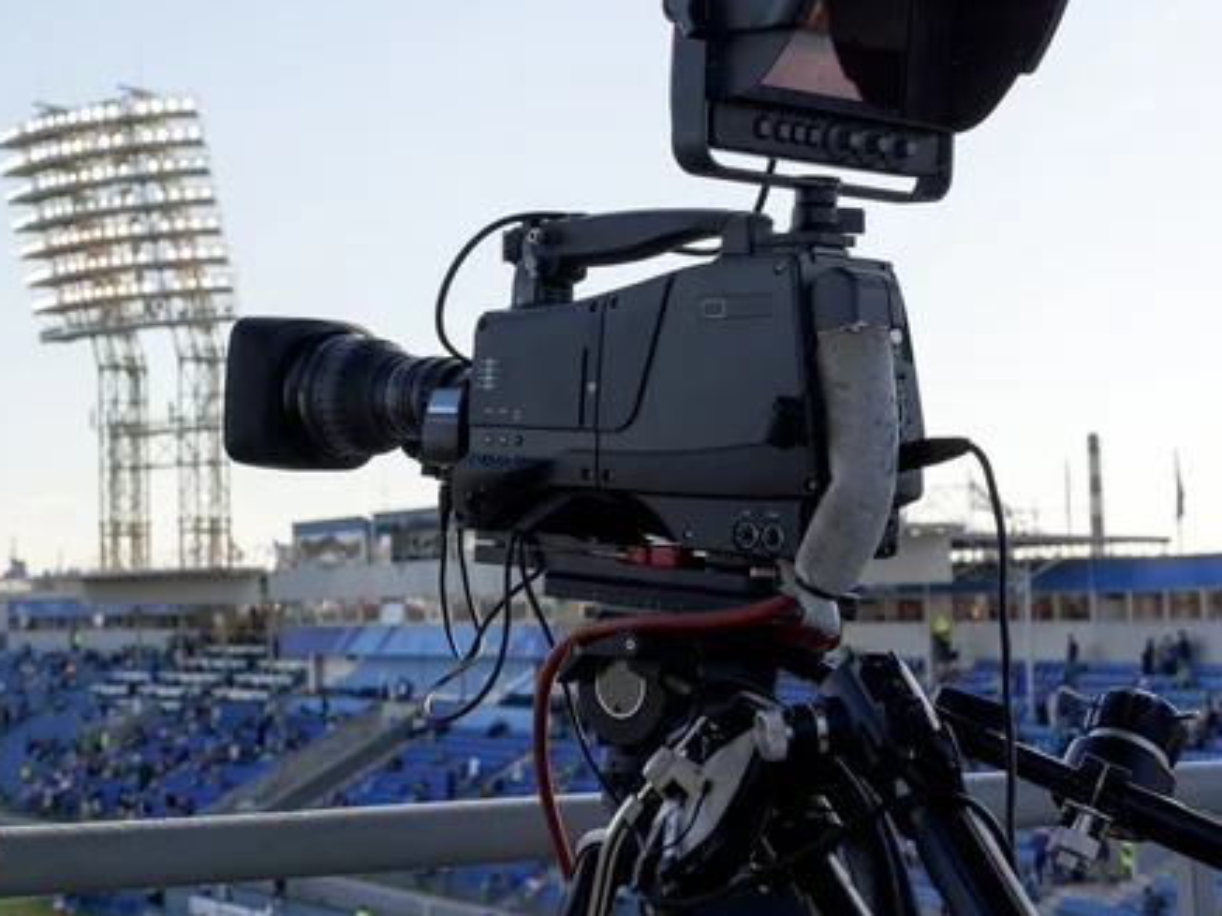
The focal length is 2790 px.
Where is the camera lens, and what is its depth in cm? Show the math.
Position in the image: (363, 394)
Endpoints: (285, 403), (464, 375)
Span in the image = √((464 − 285)² + (403 − 375)²) = 181 px
Real span ≈ 15.6 cm
Distance = focal length × real span ÷ span in the image = 2790 × 15.6 ÷ 181 = 240.5 cm
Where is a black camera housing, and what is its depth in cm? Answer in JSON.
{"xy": [723, 338], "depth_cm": 195.8}
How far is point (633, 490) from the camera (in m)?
2.04
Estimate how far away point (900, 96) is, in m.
2.12
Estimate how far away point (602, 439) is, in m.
2.05
